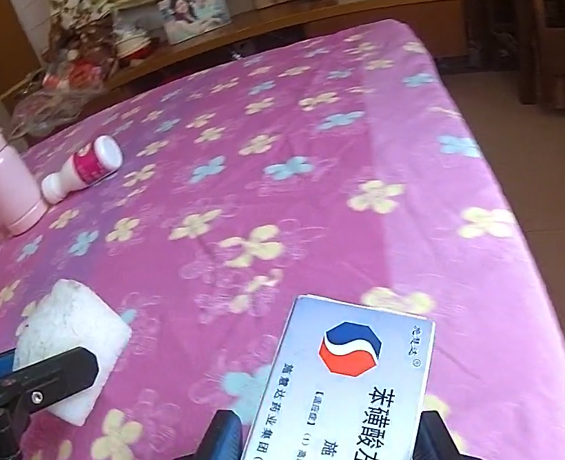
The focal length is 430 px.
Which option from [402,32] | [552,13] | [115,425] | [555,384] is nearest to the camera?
[555,384]

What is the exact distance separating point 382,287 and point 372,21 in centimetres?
131.4

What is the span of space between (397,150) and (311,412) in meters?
0.278

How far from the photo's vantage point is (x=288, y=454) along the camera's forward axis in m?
0.100

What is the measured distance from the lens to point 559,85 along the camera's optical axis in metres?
1.080

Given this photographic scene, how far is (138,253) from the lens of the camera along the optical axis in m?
0.344

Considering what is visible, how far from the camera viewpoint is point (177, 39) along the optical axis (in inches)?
59.45

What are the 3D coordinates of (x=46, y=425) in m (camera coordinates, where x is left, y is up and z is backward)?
(0.163, -0.121, -0.230)

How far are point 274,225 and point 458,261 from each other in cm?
13.4

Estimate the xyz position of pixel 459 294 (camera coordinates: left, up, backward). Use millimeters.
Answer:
(-95, -33, -212)

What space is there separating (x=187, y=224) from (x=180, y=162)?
0.135m

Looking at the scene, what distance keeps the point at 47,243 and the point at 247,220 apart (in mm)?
269

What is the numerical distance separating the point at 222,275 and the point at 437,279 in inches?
5.50

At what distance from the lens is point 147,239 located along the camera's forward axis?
35.6cm

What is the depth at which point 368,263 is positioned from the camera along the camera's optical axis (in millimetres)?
250

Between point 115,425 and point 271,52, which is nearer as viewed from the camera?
point 115,425

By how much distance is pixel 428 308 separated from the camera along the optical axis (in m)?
0.212

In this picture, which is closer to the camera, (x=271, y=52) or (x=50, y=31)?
(x=271, y=52)

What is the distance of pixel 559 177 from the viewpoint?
91.2 cm

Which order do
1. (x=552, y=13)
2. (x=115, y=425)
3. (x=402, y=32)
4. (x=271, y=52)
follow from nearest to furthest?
(x=115, y=425) → (x=402, y=32) → (x=271, y=52) → (x=552, y=13)

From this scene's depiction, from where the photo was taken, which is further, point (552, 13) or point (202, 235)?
point (552, 13)

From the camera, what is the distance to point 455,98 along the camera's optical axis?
4.494 feet

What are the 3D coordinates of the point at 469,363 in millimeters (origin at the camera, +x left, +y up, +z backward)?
(-89, -61, -179)
